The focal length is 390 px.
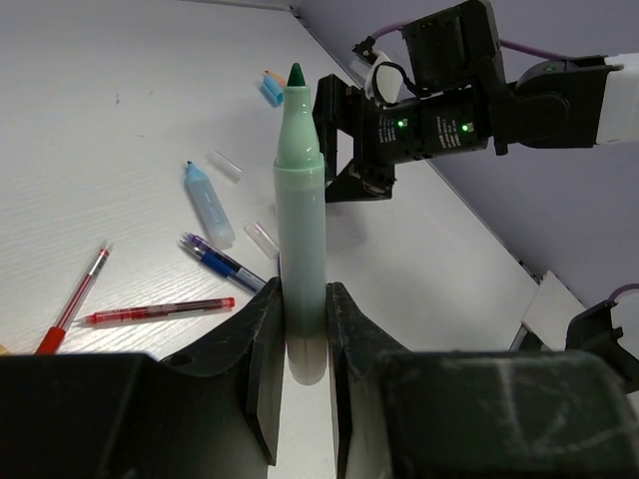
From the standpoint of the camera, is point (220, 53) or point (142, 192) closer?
point (142, 192)

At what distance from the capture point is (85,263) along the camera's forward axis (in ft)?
1.004

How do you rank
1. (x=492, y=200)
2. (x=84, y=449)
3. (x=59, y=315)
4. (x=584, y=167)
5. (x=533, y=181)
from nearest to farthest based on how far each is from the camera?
1. (x=84, y=449)
2. (x=59, y=315)
3. (x=584, y=167)
4. (x=533, y=181)
5. (x=492, y=200)

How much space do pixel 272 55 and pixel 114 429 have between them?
69.3 cm

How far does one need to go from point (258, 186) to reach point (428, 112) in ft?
0.672

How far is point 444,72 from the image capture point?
0.326 meters

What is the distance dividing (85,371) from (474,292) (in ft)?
1.883

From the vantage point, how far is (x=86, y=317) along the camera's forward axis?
0.920 feet

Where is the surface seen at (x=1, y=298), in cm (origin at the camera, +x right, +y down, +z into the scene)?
(-22.0, 3.7, 26.5)

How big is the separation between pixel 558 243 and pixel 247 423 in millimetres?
754

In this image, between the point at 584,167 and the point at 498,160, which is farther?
the point at 498,160

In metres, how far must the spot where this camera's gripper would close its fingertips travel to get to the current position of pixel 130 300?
0.218

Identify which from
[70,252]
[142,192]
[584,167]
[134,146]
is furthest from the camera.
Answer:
[584,167]

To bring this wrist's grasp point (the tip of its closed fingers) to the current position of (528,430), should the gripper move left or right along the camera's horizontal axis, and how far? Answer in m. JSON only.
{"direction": "right", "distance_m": 0.022}

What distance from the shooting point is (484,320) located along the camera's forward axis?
1.736 ft

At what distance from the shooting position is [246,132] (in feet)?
1.629

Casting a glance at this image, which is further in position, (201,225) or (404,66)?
(404,66)

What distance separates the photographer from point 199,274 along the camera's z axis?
0.352 meters

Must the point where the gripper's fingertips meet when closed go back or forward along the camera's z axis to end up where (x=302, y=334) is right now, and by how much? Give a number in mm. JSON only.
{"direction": "back", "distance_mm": 29}

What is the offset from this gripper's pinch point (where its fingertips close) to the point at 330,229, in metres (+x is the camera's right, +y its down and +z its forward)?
(0.016, -0.036, 0.326)

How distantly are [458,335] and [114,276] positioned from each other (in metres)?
0.389

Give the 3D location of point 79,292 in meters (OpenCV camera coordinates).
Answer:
(-0.181, 0.036, 0.288)

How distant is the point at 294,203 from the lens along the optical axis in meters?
0.107

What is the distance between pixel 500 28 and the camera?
2.028ft

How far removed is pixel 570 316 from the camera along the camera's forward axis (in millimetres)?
642

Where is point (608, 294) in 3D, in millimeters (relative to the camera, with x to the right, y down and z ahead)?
(488, 85, 659)

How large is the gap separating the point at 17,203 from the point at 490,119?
38.5cm
